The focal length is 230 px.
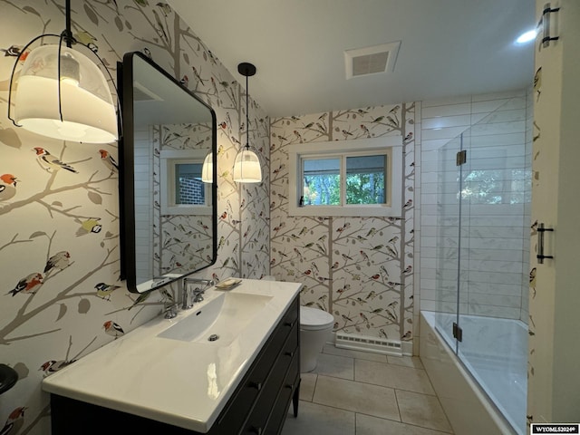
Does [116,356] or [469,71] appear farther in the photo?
[469,71]

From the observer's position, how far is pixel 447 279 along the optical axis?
2051 mm

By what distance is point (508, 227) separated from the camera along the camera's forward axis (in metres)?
1.85

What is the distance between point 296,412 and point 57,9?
2234 mm

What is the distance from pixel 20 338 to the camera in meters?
0.63

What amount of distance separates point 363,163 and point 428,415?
2111mm

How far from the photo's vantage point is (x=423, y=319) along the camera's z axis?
212 cm

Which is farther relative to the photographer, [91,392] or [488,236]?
[488,236]

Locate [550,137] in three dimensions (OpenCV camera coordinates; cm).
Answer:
(81, -25, 72)

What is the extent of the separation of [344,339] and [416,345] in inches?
26.2

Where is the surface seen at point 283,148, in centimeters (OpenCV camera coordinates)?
(-7, -75, 251)

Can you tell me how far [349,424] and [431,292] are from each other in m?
1.34

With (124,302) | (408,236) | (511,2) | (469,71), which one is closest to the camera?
(124,302)

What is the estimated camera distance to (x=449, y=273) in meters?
2.04

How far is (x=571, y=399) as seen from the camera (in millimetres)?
712

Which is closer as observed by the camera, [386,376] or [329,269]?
[386,376]

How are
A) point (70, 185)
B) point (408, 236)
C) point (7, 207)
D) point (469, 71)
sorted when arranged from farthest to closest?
1. point (408, 236)
2. point (469, 71)
3. point (70, 185)
4. point (7, 207)

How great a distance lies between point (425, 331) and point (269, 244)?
167 centimetres

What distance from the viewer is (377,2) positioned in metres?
1.17

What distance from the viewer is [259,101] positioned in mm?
2162

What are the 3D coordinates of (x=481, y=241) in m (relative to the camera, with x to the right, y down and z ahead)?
(1.56, 0.20, 1.90)

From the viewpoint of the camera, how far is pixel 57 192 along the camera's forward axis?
2.35ft

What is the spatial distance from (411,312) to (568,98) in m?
2.01
